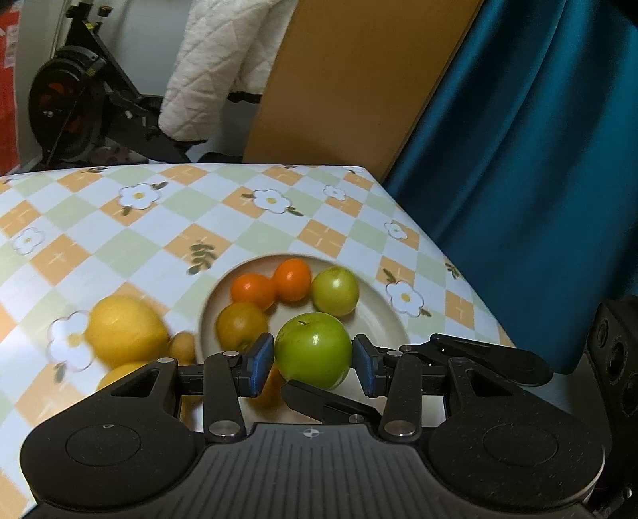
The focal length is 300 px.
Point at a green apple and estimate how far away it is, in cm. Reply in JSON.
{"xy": [335, 287], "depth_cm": 27.1}
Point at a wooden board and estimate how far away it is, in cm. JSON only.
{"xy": [357, 69], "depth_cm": 46.6}
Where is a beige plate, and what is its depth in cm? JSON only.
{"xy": [373, 317], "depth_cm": 30.2}
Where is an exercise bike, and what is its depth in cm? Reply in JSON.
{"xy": [83, 100], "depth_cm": 69.2}
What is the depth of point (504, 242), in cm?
45.8
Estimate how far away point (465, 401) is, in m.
0.066
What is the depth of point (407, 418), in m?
0.064
